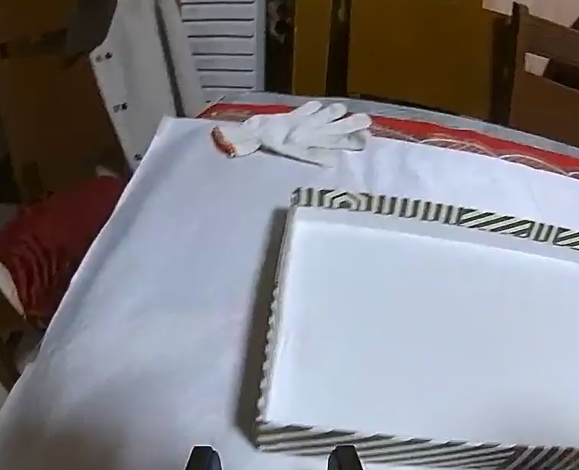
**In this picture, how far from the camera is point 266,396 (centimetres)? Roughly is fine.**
about 25 cm

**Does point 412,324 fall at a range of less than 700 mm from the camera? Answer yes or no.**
yes

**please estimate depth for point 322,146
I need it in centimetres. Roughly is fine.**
about 54 cm

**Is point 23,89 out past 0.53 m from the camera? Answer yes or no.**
yes

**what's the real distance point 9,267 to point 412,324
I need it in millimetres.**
about 827 mm

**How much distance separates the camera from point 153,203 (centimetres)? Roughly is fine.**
about 45 cm

